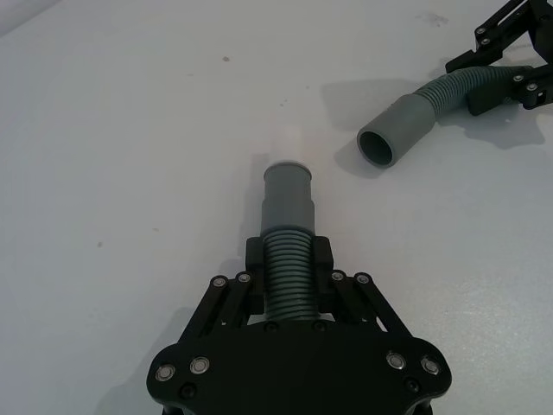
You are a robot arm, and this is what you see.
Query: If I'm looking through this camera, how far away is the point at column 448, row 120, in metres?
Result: ~0.218 m.
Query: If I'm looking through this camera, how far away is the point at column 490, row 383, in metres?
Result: ~0.128 m.
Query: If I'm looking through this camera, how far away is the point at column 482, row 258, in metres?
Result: ~0.161 m.
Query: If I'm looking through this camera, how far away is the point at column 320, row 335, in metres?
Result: ~0.102 m.
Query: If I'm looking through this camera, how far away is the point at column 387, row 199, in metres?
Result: ~0.171 m.
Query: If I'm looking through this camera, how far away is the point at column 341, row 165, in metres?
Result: ~0.179 m.
